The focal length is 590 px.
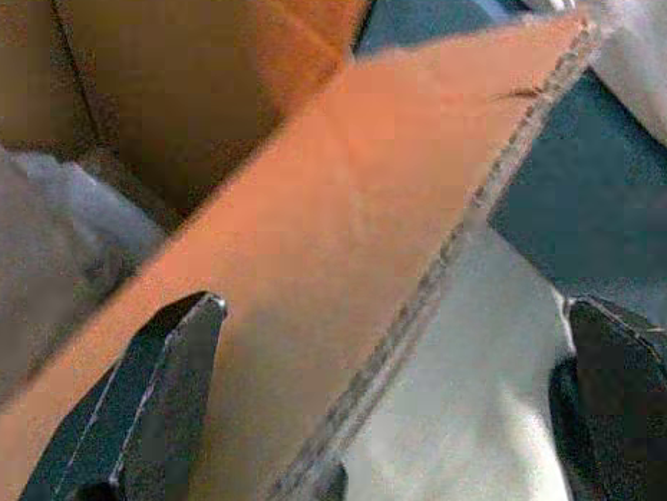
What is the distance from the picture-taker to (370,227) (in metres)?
0.12

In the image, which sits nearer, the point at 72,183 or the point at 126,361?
the point at 126,361

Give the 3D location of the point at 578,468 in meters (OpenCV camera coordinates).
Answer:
(0.243, 0.216, 0.566)

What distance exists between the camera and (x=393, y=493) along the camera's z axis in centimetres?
52.1

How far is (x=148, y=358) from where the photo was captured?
0.08 m

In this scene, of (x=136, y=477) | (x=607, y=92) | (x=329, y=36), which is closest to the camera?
(x=136, y=477)

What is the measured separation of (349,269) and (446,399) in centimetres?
48.3

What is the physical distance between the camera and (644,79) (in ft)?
1.21

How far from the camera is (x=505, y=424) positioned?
57.0cm

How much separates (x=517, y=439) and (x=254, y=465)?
537 mm

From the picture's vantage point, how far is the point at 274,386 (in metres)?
0.10

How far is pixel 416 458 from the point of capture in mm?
539

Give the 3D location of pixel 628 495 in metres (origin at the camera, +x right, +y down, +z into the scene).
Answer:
(0.043, 0.036, 0.084)

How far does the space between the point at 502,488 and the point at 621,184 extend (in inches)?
12.02

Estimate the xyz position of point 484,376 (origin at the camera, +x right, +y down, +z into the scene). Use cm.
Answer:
(15.1, 12.6, 57.9)

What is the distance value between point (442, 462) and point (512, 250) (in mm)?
236

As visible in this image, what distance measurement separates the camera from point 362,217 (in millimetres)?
128

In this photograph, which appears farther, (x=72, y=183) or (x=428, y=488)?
(x=428, y=488)

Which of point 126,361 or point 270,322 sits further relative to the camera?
point 270,322

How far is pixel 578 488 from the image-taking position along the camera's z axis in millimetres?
563

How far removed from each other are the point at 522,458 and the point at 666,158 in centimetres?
31.9

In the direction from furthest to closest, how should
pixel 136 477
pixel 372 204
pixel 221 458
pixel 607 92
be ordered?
pixel 607 92
pixel 372 204
pixel 221 458
pixel 136 477

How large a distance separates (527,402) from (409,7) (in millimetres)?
392
